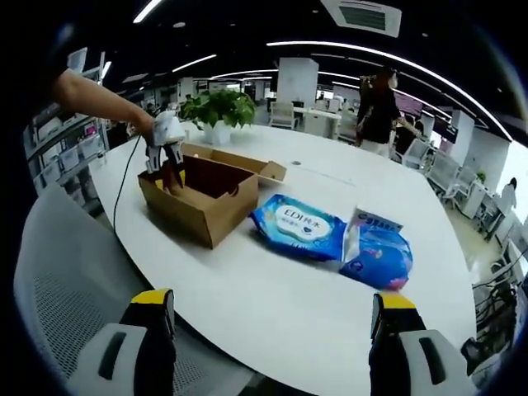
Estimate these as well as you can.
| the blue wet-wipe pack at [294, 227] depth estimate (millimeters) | 319 |
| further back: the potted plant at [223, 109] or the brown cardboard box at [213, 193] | potted plant |
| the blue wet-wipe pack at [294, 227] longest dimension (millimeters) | 175 |
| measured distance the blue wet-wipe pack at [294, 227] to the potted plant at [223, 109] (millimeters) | 678 |
